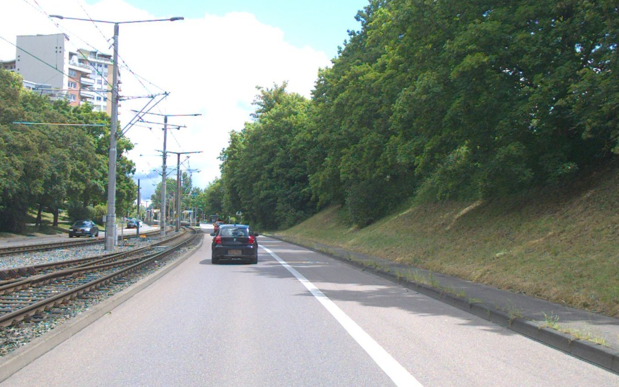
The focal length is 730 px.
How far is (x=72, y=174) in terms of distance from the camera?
217 feet

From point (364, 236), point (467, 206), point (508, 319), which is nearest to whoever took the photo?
point (508, 319)

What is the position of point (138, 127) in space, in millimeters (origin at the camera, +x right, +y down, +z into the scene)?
(-8284, -3074, 35102)

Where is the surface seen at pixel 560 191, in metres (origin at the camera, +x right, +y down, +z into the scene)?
(8.18, -0.06, 24.26)

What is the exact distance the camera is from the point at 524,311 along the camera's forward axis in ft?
37.3

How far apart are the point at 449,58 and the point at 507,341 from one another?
60.0ft

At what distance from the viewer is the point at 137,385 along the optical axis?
674 cm

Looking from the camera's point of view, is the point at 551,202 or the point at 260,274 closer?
the point at 260,274

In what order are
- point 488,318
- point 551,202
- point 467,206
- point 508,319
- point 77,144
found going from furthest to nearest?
point 77,144 > point 467,206 > point 551,202 > point 488,318 > point 508,319

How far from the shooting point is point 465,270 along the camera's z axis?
63.3ft

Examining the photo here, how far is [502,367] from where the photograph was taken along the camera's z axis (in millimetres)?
7994

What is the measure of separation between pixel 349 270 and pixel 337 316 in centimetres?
1234

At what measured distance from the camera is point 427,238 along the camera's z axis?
29068 mm

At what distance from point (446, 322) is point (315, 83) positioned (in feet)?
215

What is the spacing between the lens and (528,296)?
14.0m

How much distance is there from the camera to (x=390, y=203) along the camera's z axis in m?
45.3

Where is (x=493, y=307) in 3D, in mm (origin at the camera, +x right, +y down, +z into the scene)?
(3049, 1808, 12239)

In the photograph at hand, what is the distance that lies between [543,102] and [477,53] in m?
4.15

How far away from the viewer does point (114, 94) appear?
35.3 metres

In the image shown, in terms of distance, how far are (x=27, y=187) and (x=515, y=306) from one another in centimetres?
4616

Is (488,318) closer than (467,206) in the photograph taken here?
Yes

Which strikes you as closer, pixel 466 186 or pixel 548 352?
pixel 548 352

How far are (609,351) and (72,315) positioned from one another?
745cm
